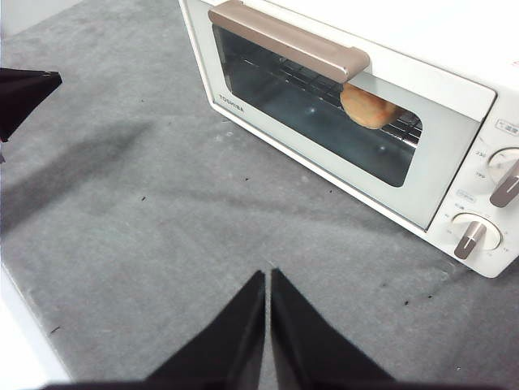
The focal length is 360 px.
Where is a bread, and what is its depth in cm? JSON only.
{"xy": [371, 111], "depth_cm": 29.9}
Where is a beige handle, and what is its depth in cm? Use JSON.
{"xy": [323, 56], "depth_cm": 24.9}
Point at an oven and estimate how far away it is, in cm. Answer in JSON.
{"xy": [278, 68], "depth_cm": 49.3}
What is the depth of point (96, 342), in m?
0.343
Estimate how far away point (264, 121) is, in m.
0.419
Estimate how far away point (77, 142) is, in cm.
49.9
